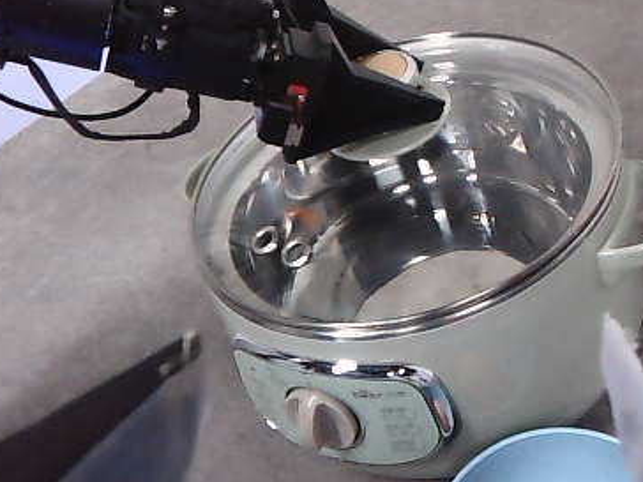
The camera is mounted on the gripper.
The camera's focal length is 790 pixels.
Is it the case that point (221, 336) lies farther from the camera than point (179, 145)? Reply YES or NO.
NO.
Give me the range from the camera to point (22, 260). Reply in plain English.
That's 73.9 centimetres.
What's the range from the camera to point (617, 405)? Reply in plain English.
12.3 centimetres.
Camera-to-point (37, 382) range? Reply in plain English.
About 61.3 centimetres from the camera.
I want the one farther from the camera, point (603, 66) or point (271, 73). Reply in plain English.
My answer is point (603, 66).
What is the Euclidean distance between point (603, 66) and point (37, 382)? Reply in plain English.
I get 52.5 centimetres.
